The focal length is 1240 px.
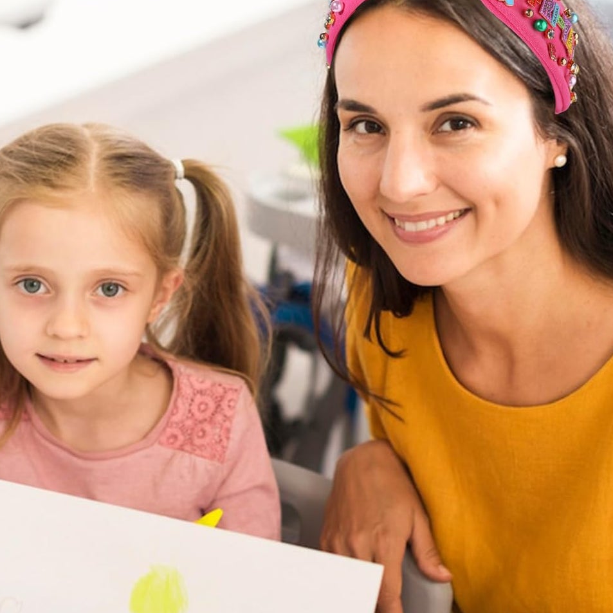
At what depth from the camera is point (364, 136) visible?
1.15 meters

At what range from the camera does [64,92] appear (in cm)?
463

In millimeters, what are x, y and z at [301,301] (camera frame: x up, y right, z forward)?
(9, -11, 2586)

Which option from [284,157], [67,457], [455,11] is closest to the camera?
[455,11]

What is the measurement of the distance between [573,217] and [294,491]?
481mm

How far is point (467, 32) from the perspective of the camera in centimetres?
108

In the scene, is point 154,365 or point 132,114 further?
point 132,114

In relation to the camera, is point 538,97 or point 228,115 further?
point 228,115

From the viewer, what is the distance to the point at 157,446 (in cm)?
135

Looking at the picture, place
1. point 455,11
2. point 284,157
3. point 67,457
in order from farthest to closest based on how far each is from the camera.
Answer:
point 284,157, point 67,457, point 455,11

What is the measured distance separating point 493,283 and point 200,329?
0.37m

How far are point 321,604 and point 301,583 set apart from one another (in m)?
0.02

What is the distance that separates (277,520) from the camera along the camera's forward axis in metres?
1.36

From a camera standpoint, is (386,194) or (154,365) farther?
(154,365)

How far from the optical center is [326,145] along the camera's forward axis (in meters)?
1.29

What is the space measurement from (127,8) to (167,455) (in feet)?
12.2

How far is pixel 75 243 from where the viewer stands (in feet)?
4.02

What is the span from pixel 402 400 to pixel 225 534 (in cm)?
41

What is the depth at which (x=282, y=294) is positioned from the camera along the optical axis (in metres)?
2.46

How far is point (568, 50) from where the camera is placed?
113 centimetres

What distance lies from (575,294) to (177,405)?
0.45 meters

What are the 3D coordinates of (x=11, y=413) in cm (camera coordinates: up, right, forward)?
(-12, -32, 135)

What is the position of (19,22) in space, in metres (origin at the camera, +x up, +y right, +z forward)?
(0.71, -0.71, 3.12)
